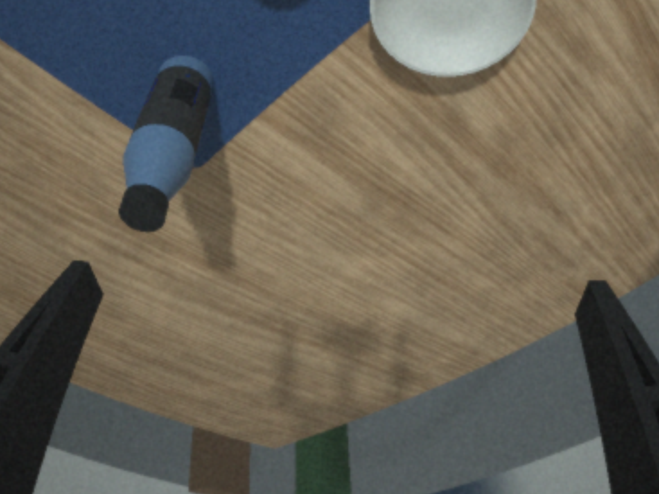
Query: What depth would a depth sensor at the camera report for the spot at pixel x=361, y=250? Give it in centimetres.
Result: 58.0
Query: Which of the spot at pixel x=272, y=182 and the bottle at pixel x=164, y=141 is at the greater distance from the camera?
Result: spot at pixel x=272, y=182
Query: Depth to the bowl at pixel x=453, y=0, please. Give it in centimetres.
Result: 34.7
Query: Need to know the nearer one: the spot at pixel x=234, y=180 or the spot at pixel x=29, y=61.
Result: spot at pixel x=29, y=61
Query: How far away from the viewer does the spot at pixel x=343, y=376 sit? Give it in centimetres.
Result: 83.2
